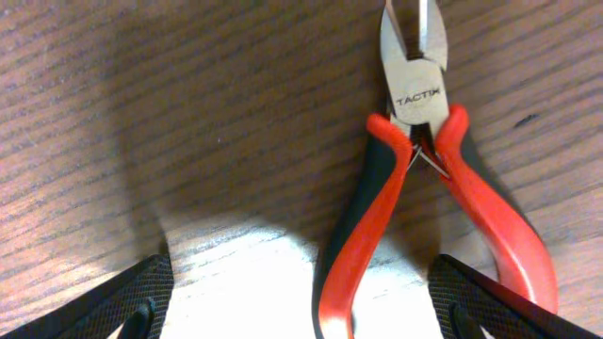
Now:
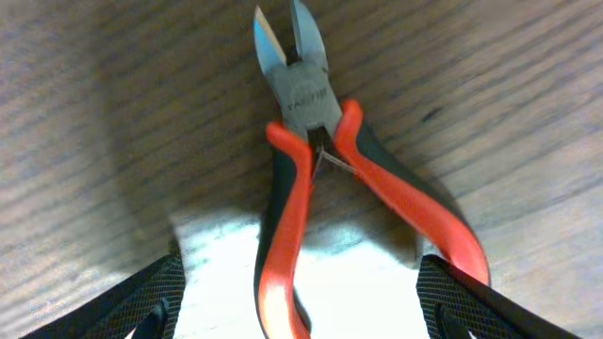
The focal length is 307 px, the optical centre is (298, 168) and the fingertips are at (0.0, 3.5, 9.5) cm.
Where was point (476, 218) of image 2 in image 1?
[555, 232]
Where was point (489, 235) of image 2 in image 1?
[567, 252]
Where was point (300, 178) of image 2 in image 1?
[398, 172]
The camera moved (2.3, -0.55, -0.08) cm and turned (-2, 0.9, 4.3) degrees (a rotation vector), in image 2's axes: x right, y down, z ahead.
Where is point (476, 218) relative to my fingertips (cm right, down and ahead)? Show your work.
Match in image 1: (555, 232)
Lens distortion: small
With the camera's turn undone = (555, 232) rotated by (2, -0.9, -4.3) degrees = (549, 201)
Shift in x = 549 - 476 = 73 px
Pixels from centre = 549 - 298 = 251 px
Depth = (focal length * move right - pixels from centre * move ahead) / shift = (307 * 2.3 - 251 * (-0.08)) / 73 = (706.1 - (-20.08)) / 73 = 726.18 / 73 = 9.9 cm
Right of the camera = (x - centre x) * depth / focal length = (476 - 298) * 9.9 / 307 = 5.7 cm
Down from the camera = (y - centre y) * depth / focal length = (218 - 168) * 9.9 / 307 = 1.6 cm
Offset = (right, down, depth) - fingertips = (5.7, 1.6, 9.9) - (0.0, 3.5, 9.5) = (5.7, -1.9, 0.4) cm
Between the fingers? no
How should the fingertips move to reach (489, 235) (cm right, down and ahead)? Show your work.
Match in image 1: (567, 252)
Lens distortion: small
With the camera's turn undone = (567, 252) rotated by (2, -0.9, -4.3) degrees = (562, 220)
Shift in x = 562 - 489 = 73 px
Pixels from centre = 562 - 298 = 264 px
Depth = (focal length * move right - pixels from centre * move ahead) / shift = (307 * 2.3 - 264 * (-0.08)) / 73 = (706.1 - (-21.12)) / 73 = 727.22 / 73 = 10.0 cm
Right of the camera = (x - centre x) * depth / focal length = (489 - 298) * 10.0 / 307 = 6.2 cm
Down from the camera = (y - centre y) * depth / focal length = (235 - 168) * 10.0 / 307 = 2.2 cm
Offset = (right, down, depth) - fingertips = (6.2, 2.2, 10.0) - (0.0, 3.5, 9.5) = (6.2, -1.3, 0.5) cm
Between the fingers? no
